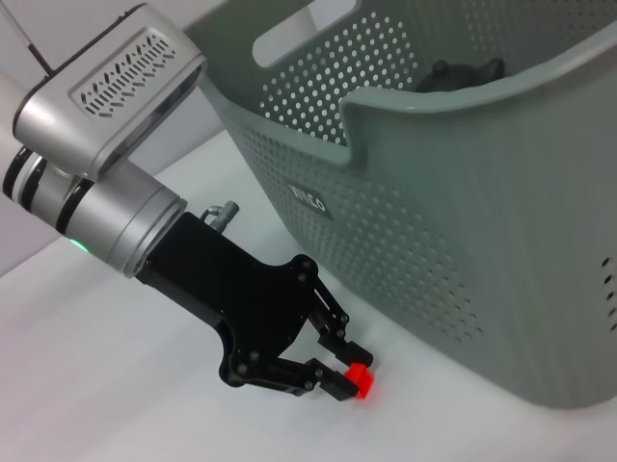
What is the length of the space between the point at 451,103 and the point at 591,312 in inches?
4.78

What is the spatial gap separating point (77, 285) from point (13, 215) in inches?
5.74

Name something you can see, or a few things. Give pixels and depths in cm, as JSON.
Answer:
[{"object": "small red block", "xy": [358, 378], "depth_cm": 35.8}]

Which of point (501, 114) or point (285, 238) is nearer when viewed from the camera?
point (501, 114)

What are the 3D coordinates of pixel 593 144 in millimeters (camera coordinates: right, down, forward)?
(91, -29, 193)

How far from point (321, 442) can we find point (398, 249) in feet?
0.444

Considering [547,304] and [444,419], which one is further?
[444,419]

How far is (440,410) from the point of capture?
1.087 feet

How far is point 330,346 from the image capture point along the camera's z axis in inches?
14.32

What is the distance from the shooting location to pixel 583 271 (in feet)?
0.753

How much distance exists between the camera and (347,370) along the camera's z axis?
0.371 meters

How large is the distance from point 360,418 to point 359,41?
0.330 metres

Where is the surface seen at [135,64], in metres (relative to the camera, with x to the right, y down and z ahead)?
(-0.083, -0.079, 0.274)

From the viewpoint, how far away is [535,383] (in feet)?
0.929

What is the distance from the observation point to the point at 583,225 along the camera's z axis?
0.214m

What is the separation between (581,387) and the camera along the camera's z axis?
0.913 ft

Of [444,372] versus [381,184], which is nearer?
[381,184]

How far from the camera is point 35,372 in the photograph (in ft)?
1.756
